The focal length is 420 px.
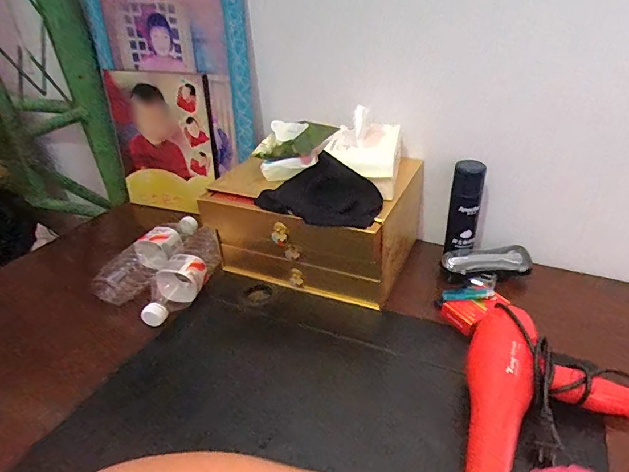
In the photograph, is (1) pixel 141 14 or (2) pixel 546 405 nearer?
(2) pixel 546 405

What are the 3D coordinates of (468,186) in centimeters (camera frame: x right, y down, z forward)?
(25.1, -8.1, 66.3)

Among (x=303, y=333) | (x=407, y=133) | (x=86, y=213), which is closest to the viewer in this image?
(x=303, y=333)

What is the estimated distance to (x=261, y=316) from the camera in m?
0.66

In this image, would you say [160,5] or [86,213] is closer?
[160,5]

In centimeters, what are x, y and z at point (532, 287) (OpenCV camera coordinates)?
(38.9, 9.2, 71.6)

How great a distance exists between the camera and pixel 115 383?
567mm

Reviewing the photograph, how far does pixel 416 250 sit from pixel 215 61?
0.54m

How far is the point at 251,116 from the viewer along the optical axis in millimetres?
842

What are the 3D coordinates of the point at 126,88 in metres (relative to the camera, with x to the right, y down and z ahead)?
(-0.404, -0.319, 0.938)

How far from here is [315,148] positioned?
66.4 cm

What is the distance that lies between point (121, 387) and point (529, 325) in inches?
20.57

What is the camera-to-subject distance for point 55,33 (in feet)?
2.89

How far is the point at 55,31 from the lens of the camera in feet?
2.89

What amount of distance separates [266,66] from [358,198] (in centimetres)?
39.7

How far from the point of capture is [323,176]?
613mm

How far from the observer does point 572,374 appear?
0.47m

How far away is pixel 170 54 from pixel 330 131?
385 mm

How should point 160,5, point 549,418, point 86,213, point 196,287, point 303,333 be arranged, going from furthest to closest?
point 86,213 > point 160,5 > point 196,287 > point 303,333 > point 549,418

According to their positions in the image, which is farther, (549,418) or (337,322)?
(337,322)

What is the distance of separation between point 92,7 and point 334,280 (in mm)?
718

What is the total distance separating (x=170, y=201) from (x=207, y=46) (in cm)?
37.4

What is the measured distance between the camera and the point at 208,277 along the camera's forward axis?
0.78 m
